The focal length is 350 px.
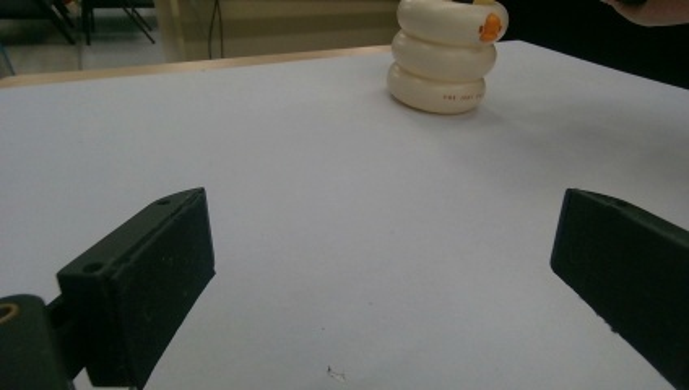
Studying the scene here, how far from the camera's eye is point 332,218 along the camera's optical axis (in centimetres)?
20.8

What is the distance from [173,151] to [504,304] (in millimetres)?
230

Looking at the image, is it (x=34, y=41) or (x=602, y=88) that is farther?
(x=34, y=41)

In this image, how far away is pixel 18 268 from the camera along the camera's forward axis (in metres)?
0.158

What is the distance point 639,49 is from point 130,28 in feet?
11.602

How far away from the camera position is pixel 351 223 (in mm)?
206

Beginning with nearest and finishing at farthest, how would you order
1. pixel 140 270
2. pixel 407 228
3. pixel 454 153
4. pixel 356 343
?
pixel 140 270, pixel 356 343, pixel 407 228, pixel 454 153

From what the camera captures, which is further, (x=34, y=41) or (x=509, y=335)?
(x=34, y=41)

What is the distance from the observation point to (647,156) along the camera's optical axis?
315 millimetres

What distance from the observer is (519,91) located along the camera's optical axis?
42.7 centimetres

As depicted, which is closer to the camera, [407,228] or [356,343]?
[356,343]

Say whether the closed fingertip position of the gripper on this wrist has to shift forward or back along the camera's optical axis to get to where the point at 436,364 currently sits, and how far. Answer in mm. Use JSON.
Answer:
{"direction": "forward", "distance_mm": 28}

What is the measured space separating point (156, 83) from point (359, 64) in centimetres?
24.4

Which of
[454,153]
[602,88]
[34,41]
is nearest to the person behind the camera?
[454,153]

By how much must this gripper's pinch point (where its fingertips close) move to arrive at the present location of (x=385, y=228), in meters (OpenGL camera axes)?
(0.014, -0.013, -0.093)

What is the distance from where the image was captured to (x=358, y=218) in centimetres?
21.0

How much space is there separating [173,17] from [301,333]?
5.144 feet

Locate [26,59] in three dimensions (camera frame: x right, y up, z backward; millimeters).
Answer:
(-2050, 876, -2270)

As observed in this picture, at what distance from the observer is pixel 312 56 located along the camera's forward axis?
54.2 centimetres

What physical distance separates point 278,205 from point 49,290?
0.113m

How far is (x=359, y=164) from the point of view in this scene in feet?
0.849

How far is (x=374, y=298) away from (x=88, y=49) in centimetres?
316.7

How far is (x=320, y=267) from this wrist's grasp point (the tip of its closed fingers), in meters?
0.075

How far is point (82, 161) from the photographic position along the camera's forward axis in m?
0.230

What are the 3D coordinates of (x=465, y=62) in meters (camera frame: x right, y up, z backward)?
(0.111, 0.119, -0.316)

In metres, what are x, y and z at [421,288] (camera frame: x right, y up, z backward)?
(0.039, -0.046, -0.171)

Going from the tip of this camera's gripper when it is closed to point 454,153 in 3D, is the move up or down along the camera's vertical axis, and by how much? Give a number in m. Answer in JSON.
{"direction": "up", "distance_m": 0.040}
